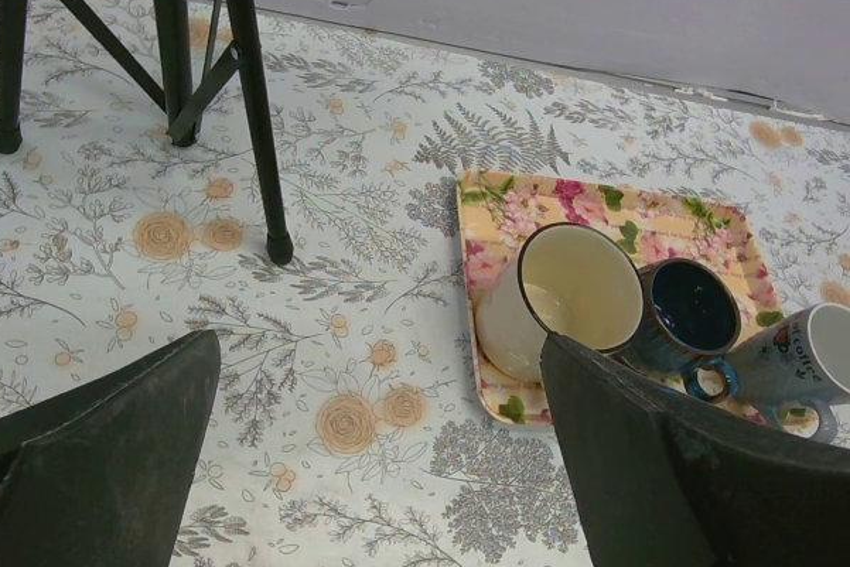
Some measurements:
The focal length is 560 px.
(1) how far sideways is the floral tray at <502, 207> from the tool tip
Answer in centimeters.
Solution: right: 9.9 centimeters
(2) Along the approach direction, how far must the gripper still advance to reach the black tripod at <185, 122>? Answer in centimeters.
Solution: approx. 23.2 centimeters
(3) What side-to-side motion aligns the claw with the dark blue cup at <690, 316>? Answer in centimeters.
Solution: right: 23.7 centimeters
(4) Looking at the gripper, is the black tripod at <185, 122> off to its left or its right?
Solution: left
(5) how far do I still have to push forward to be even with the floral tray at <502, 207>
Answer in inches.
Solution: approx. 10.5 inches
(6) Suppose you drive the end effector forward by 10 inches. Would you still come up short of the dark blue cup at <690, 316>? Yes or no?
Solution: no
